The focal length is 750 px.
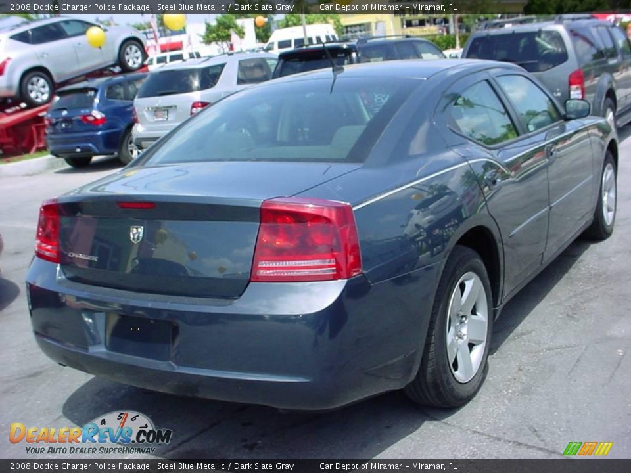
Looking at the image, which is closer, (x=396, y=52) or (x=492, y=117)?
(x=492, y=117)

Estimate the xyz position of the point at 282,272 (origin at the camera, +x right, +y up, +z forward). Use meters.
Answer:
(-0.13, -0.14, 2.98)

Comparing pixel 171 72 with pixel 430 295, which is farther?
pixel 171 72

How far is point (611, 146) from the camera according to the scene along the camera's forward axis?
6.46 meters

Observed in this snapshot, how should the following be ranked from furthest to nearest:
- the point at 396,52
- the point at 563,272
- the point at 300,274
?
the point at 396,52 → the point at 563,272 → the point at 300,274

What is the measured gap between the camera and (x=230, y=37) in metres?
50.3

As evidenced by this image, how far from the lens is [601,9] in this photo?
158 feet

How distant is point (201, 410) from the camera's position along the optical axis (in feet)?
12.7

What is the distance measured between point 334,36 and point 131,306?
2401 cm

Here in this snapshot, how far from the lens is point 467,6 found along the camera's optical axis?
146 feet

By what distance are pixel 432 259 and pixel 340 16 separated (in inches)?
2115

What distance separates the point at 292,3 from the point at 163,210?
2474 centimetres

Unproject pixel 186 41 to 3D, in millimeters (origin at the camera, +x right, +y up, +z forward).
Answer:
(-9357, 14240, 54812)

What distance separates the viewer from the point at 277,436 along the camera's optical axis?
3590 millimetres

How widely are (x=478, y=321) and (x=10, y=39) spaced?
1455cm

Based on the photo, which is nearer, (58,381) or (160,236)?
(160,236)

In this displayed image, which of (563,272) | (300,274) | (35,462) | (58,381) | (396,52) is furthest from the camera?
(396,52)

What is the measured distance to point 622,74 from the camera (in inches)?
448

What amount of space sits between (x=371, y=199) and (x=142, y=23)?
75261 millimetres

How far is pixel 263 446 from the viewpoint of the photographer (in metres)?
3.50

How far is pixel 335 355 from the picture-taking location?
2.96 meters

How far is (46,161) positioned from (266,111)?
41.1 feet

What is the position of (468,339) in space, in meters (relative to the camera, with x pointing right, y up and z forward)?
(0.77, -0.52, 3.81)
